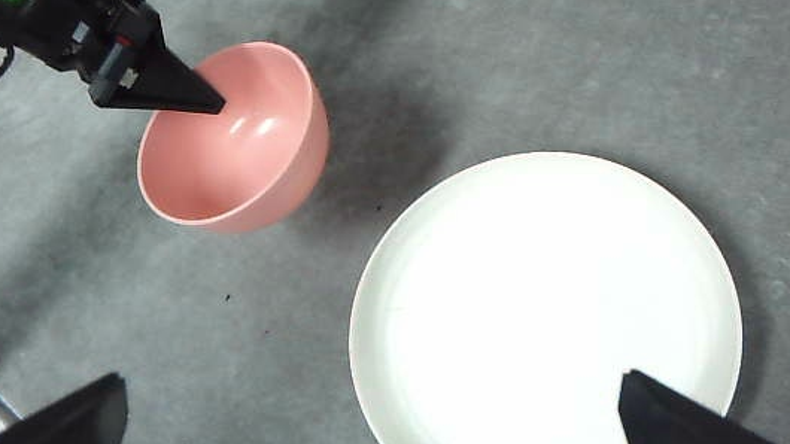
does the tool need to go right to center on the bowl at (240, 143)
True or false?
false
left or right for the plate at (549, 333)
right
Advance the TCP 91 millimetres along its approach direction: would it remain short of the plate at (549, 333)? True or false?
true
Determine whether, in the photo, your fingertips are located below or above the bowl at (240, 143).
below
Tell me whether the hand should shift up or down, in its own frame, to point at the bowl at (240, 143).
down
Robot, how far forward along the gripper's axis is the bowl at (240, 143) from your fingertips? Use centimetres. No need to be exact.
35
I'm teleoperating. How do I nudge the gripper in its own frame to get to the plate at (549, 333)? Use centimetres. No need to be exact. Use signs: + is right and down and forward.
[10, 11, 22]
